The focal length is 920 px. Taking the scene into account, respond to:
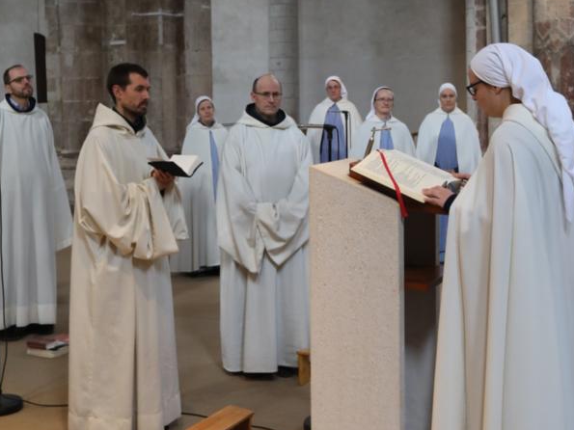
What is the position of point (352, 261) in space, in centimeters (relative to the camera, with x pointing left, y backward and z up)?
(-24, -333, -17)

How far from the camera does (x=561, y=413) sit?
324 cm

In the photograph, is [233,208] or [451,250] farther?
[233,208]

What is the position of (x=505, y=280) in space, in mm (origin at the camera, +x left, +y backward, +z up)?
(-766, -3223, -229)

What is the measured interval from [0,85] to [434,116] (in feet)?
48.6

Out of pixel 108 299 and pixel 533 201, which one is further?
pixel 108 299

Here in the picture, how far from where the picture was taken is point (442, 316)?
3305mm

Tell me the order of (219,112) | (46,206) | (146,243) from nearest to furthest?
(146,243) → (46,206) → (219,112)

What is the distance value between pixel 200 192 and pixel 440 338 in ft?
23.6

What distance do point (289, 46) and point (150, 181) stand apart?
539 inches

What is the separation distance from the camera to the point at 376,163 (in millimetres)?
3350

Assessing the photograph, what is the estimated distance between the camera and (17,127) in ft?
24.4

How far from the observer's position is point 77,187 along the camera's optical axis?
4.89 metres

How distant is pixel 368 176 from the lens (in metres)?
3.25

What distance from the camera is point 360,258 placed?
130 inches

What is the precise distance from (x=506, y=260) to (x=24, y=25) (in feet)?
67.4

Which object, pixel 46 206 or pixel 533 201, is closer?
pixel 533 201

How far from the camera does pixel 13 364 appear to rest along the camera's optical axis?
21.7 ft

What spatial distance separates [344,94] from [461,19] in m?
5.40

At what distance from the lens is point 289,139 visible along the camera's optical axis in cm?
637

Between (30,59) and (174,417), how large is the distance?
18137 mm

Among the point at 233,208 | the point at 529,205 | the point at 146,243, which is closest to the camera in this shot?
the point at 529,205

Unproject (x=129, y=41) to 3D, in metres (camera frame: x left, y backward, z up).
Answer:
(2.14, -12.46, 2.35)
